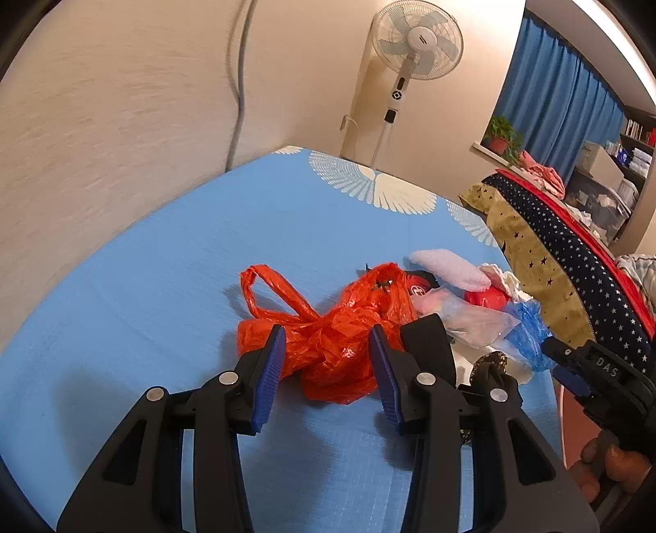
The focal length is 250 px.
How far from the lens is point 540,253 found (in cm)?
49.7

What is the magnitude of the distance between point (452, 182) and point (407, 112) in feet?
1.711

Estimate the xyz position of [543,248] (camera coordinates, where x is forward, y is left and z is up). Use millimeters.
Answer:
(493, -573, 52)

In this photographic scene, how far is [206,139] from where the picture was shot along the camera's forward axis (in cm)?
25.0

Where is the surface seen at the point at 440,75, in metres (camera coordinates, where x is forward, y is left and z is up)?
(0.855, -0.532, 0.918)

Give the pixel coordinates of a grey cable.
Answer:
(241, 102)

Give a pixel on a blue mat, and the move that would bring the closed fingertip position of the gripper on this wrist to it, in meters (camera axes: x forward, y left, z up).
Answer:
(172, 263), offset (0.049, 0.127, 0.039)

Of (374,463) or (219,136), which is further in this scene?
(219,136)

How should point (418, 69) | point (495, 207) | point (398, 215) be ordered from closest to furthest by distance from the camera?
point (398, 215) < point (495, 207) < point (418, 69)

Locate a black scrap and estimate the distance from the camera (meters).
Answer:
[431,345], 0.129 meters

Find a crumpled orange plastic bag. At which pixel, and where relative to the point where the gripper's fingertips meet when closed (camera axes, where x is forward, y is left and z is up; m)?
(328,332), offset (0.004, 0.000, 0.000)

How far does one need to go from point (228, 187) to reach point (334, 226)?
141 mm

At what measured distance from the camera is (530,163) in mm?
1293

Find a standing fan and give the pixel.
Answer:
[414, 45]

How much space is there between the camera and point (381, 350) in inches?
3.88

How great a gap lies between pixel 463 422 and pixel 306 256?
0.199 m

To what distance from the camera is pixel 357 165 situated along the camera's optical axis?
1.603 feet

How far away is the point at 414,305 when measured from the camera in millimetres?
204

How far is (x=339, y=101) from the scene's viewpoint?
33.14 inches

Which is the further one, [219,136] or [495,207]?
[495,207]

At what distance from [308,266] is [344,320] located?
0.099 m

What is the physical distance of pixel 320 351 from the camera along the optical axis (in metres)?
0.125

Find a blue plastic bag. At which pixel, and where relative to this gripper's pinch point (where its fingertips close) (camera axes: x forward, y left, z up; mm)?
[531, 328], offset (53, -200, -25)
